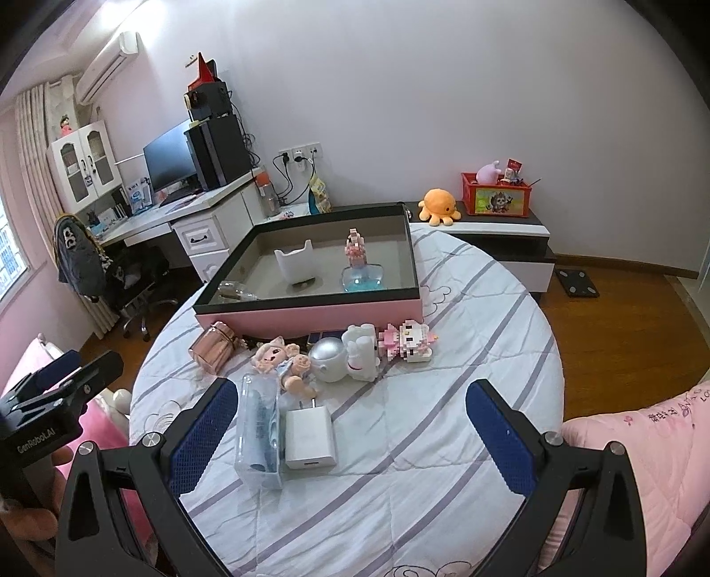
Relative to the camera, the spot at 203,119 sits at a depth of 98.3 centimetres.
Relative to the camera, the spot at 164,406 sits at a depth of 25.9 centimetres.
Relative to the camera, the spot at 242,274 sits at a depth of 43.2 centimetres.
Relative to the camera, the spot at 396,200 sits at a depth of 141.7 centimetres.
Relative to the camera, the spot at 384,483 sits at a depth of 17.7 centimetres.
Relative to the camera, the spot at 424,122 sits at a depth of 110.5 centimetres.
